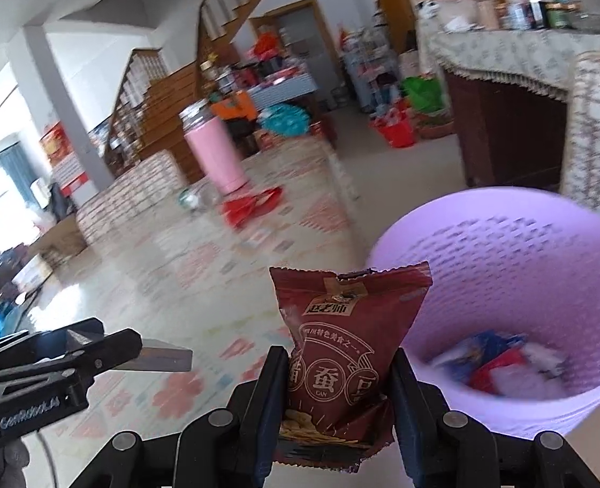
Question: Report the depth value at the point at (84, 234).
Answer: Approximately 94.4 centimeters

Question: Between the point at (348, 118) and the point at (591, 402), what's the distance?
Answer: Approximately 435.8 centimeters

Question: If you stretched a string from the point at (461, 295) straight to the point at (586, 237), how long would it be?
Answer: Approximately 14.6 centimeters

